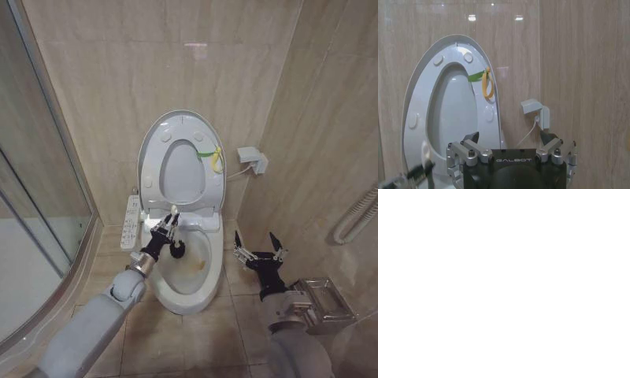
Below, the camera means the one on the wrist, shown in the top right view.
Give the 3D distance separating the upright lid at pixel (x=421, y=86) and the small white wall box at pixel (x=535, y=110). Best guess: 58.2 cm.
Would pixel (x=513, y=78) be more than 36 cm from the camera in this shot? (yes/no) yes
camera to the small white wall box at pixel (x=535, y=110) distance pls I'd estimate 74.5 cm.
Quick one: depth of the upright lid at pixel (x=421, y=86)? It's roughly 53.0 cm from the lens.
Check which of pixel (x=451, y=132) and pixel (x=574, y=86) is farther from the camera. That would be pixel (x=451, y=132).
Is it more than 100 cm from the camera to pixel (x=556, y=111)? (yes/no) no
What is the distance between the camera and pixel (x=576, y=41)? That's 46.6 cm.
